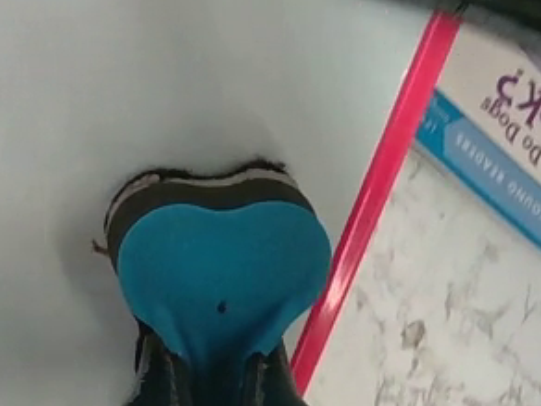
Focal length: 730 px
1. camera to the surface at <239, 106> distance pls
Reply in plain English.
0.133 m or so.
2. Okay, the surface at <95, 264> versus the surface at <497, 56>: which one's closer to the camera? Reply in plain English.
The surface at <95, 264>, by the look of it.
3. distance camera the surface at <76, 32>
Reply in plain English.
The depth is 0.120 m.
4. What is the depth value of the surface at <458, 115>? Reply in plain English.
The camera is 0.295 m from the surface at <458, 115>.
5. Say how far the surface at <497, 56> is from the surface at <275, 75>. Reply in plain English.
0.198 m
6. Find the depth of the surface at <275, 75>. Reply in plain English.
I'd estimate 0.134 m.
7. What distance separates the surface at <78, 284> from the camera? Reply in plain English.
The surface at <78, 284> sits about 0.137 m away.
